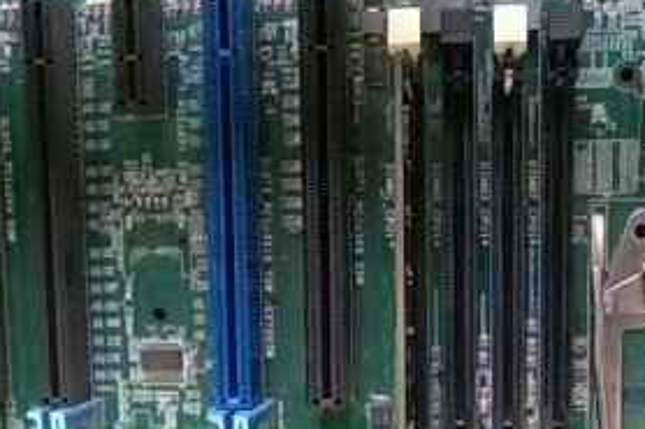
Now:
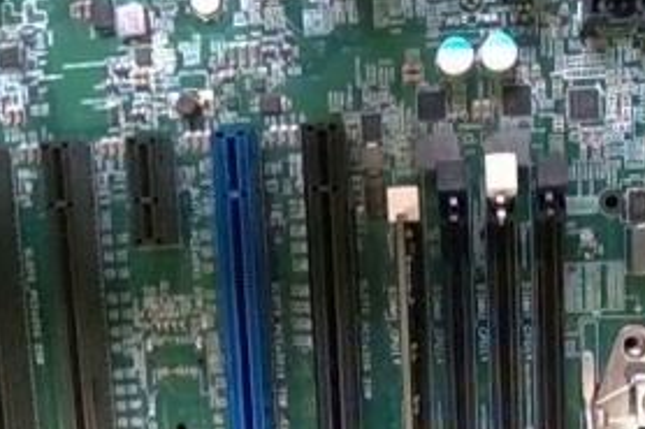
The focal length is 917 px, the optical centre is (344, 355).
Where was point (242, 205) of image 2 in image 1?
[232, 65]
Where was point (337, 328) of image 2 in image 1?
[329, 204]
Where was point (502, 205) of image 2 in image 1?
[510, 69]
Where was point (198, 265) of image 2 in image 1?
[184, 137]
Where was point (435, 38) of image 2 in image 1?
out of view
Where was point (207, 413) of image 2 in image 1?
[187, 298]
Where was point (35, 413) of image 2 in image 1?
[4, 295]
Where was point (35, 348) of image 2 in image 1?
[7, 225]
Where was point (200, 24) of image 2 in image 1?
out of view
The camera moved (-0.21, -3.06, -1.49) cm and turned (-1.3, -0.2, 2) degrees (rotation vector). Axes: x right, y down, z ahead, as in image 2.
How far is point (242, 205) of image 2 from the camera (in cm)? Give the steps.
Same point in image 1: (232, 65)
Lens distortion: small
Without the rotation = (232, 65) rotated by (1.3, 0.2, -2) degrees = (224, 46)
Shift in y = 46 - 205 = -159 px
Pixels from centre = 46 - 355 = -309 px
Depth = (focal length × move down - pixels from centre × move ahead) / shift = (917 × (-3.06) - (-309) × (-1.49)) / (-159) = (-2806.02 - 460.41) / (-159) = -3266.43 / (-159) = 20.5 cm
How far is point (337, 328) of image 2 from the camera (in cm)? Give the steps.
Same point in image 1: (329, 204)
Lens distortion: small
Without the rotation = (329, 204) rotated by (1.3, 0.2, -2) degrees = (327, 183)
Shift in y = 183 - 328 = -145 px
Pixels from centre = 183 - 355 = -172 px
Depth = (focal length × move down - pixels from centre × move ahead) / shift = (917 × (-3.06) - (-172) × (-1.49)) / (-145) = (-2806.02 - 256.28) / (-145) = -3062.3 / (-145) = 21.1 cm
